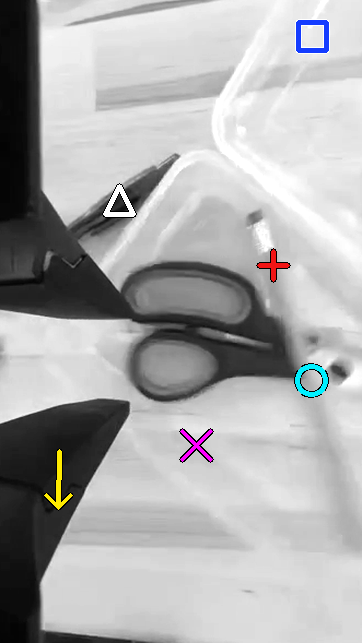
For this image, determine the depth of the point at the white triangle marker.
Approx. 19.3 centimeters

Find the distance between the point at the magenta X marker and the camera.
Approx. 20.3 centimeters

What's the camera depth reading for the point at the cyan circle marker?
Approx. 18.9 centimeters

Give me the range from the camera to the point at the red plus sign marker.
Approx. 18.6 centimeters

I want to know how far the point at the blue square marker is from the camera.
Approx. 17.1 centimeters

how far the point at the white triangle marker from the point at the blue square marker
Approx. 12.1 centimeters

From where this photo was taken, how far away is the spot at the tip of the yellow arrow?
Approx. 6.2 centimeters

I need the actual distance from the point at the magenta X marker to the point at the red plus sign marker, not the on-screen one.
Approx. 11.0 centimeters

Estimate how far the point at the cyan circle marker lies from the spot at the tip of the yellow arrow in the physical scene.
Approx. 15.7 centimeters

